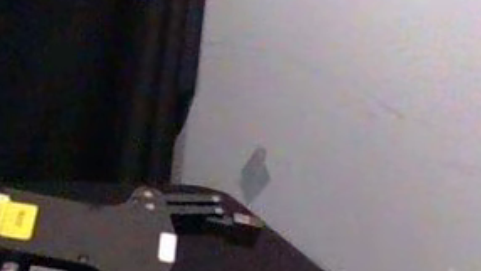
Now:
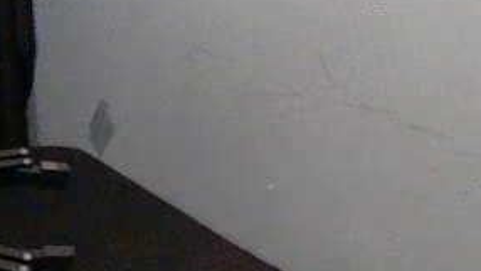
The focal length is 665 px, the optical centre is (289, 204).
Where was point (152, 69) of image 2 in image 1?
[324, 123]
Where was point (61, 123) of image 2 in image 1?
[210, 166]
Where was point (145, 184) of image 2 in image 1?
[294, 242]
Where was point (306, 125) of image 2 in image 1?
out of view
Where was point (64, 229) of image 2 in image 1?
out of view
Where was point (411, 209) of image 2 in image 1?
out of view
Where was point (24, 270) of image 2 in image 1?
out of view
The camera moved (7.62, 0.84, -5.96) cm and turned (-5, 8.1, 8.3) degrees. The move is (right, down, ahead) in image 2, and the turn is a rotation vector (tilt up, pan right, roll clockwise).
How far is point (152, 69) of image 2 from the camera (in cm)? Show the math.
Match in image 1: (324, 123)
Lens distortion: small
Corrected for the turn = (324, 123) rotated by (5, -8.1, -8.3) degrees = (213, 66)
Disparity in x = 213 - 152 = 61 px
Pixels from centre = 213 - 289 = -76 px
Depth = (focal length × move right - pixels from centre × move ahead) / disparity = (665 × 7.62 - (-76) × (-5.96)) / 61 = (5067.3 - 452.96) / 61 = 4614.34 / 61 = 75.6 cm
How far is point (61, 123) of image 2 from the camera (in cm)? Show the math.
Match in image 1: (210, 166)
Lens distortion: small
Corrected for the turn = (210, 166) rotated by (5, -8.1, -8.3) degrees = (102, 125)
Disparity in x = 102 - 61 = 41 px
Pixels from centre = 102 - 289 = -187 px
Depth = (focal length × move right - pixels from centre × move ahead) / disparity = (665 × 7.62 - (-187) × (-5.96)) / 41 = (5067.3 - 1114.52) / 41 = 3952.78 / 41 = 96.4 cm
